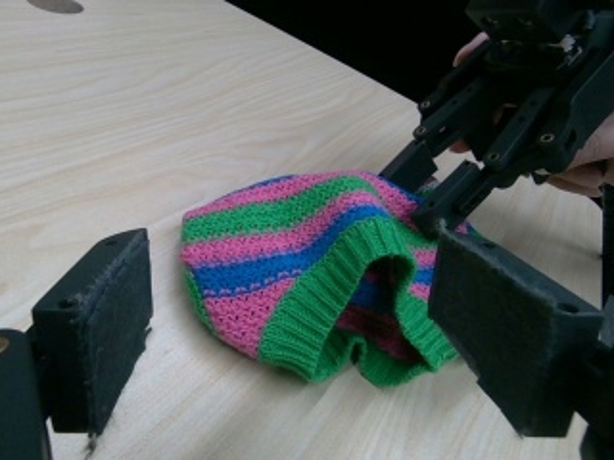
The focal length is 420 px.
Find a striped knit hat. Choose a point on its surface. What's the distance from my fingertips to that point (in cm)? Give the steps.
Where the fingertips would meet: at (290, 257), depth ≈ 11.4 cm
Striped knit hat: at (307, 253), depth ≈ 18.1 cm
Forward = object depth - fingertip depth = 18.1 - 11.4 = 6.7 cm
Right of the fingertips ≈ 1.3 cm
Down from the fingertips ≈ 0.3 cm
Total distance = sqrt(forward^2 + right^2 + down^2) = sqrt(6.7^2 + 1.3^2 + 0.3^2) = 6.8 cm
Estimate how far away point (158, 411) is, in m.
0.151
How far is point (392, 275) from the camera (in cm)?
18.0
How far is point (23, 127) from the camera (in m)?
0.248
